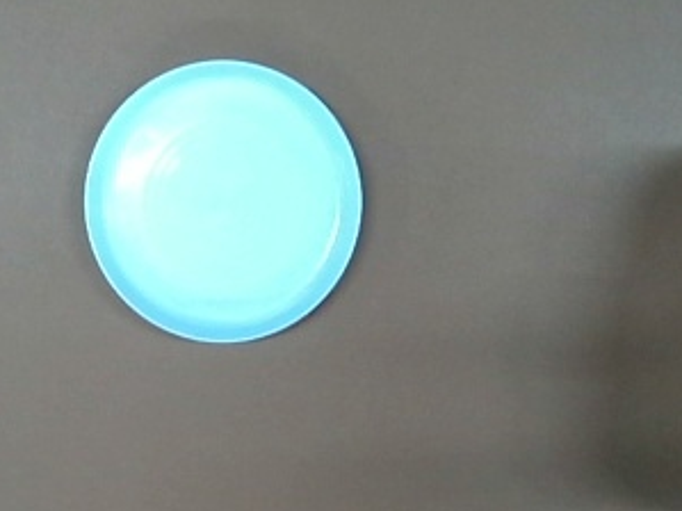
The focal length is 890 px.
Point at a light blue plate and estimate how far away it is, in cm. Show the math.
Pixel: (222, 197)
Endpoints: (223, 60), (223, 341)
Apparent span = 341 - 60 = 281 px
True span: about 18.5 cm
Distance = focal length * true span / apparent span = 890 * 18.5 / 281 = 58.6 cm
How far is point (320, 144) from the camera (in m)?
0.590
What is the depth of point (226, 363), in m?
0.630
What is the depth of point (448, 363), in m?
0.626
